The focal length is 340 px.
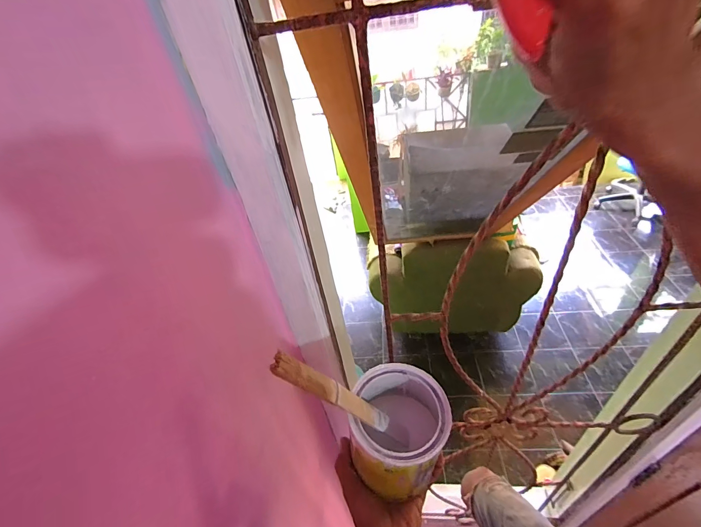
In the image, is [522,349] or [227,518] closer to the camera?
[227,518]

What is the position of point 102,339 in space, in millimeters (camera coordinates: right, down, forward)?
(-151, 47, 212)

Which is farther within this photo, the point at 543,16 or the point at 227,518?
the point at 227,518

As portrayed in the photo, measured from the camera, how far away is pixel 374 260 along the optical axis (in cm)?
219.0

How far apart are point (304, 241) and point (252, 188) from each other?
0.09 m

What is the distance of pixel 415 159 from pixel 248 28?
1573mm

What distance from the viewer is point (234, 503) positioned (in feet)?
1.09

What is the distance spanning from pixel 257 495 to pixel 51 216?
13.89 inches

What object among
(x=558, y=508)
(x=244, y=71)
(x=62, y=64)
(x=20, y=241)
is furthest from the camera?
(x=558, y=508)

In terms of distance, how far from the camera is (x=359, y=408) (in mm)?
344

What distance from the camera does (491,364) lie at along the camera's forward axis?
215.8 cm

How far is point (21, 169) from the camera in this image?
16.4 cm

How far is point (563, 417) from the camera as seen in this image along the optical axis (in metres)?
1.91

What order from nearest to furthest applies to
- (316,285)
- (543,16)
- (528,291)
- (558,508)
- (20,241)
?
(543,16) < (20,241) < (316,285) < (558,508) < (528,291)

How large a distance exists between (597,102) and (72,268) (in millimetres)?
282

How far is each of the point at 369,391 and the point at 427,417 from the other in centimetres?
7.8

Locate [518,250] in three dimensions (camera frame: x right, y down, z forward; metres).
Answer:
(0.991, -0.075, 1.970)

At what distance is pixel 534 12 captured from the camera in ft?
0.43

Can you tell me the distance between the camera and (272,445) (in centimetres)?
43.6

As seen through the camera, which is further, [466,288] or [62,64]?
[466,288]

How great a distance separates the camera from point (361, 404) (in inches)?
13.74

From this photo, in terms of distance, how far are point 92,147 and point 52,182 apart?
0.03 meters

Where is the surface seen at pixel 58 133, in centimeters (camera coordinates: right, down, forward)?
(-15.1, -6.7, 18.3)
